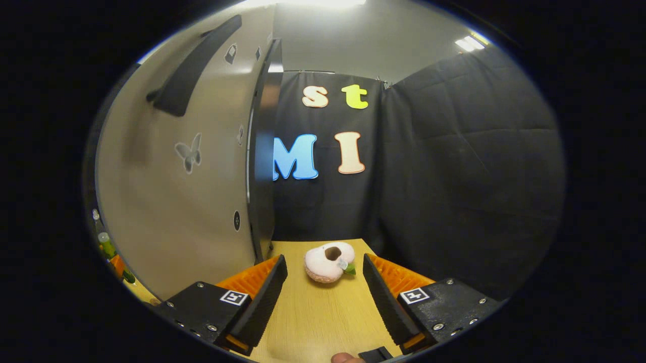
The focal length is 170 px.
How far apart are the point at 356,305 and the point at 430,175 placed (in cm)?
75.1

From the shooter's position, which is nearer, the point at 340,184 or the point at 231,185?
the point at 231,185

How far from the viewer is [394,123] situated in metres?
0.94

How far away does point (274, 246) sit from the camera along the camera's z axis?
0.68 m

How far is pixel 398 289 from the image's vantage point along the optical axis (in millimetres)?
77

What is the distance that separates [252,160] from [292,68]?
4.122 feet

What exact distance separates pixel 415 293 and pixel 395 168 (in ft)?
3.09

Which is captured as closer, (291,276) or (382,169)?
(291,276)

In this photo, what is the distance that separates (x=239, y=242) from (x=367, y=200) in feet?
2.61

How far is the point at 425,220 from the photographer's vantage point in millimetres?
717

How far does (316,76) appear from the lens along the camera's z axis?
1.00m

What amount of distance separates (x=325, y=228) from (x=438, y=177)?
70.0cm

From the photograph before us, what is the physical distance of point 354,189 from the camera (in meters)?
0.94

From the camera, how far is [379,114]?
103.1 cm

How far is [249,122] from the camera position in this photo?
32.6 centimetres

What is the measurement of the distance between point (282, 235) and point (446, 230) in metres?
0.88

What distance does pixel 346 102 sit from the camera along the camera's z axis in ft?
3.29

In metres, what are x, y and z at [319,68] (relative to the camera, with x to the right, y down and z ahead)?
(-0.040, -1.116, 1.032)

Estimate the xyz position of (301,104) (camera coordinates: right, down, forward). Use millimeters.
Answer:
(-147, -602, 935)

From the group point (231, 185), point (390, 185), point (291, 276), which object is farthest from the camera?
point (390, 185)

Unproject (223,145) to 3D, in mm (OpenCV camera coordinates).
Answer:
(-161, -73, 217)

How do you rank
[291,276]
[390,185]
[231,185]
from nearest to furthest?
[231,185], [291,276], [390,185]

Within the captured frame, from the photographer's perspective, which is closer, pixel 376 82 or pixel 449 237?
pixel 449 237
